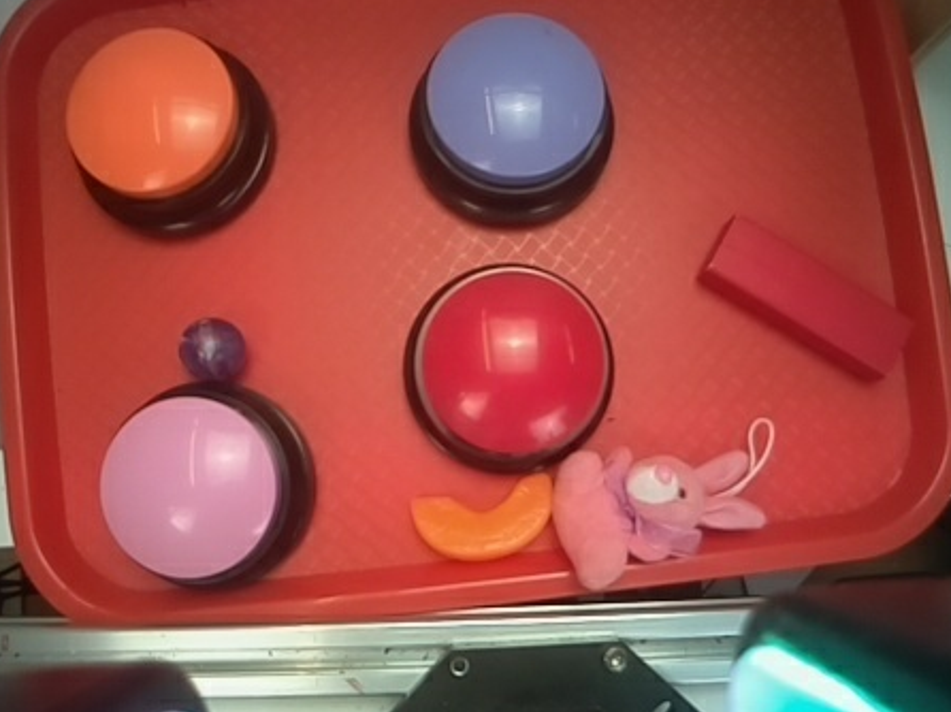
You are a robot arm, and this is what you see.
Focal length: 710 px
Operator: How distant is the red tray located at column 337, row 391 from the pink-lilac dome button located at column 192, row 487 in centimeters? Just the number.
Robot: 7.1
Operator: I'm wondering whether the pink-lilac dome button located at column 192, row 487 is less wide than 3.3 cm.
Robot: no
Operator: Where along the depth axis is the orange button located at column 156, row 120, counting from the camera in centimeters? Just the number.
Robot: 26.1
